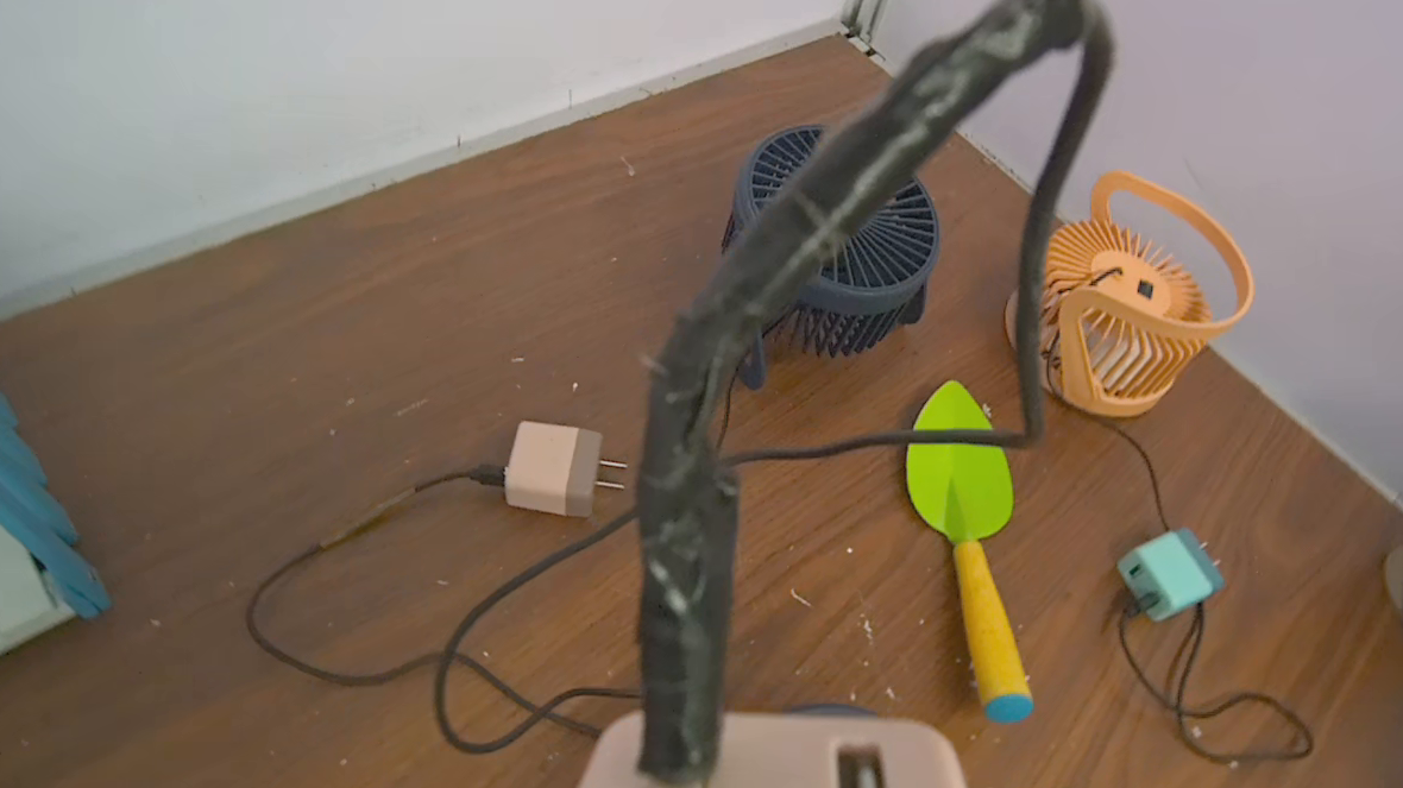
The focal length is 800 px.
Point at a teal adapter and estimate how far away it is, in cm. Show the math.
Location: (1171, 577)
Edge pixels: (1132, 593), (1209, 555)
Size in pixels = sqrt((1209 - 1132)**2 + (593 - 555)**2) = 86 px
Real size ~ 5.2 cm
Distance from the camera = focal length * real size / size in pixels = 800 * 5.2 / 86 = 48.4 cm
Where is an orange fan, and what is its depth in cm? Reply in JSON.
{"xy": [1132, 325], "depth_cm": 51.7}
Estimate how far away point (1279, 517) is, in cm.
55.5
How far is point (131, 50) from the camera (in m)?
0.417
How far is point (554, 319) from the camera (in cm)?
51.0
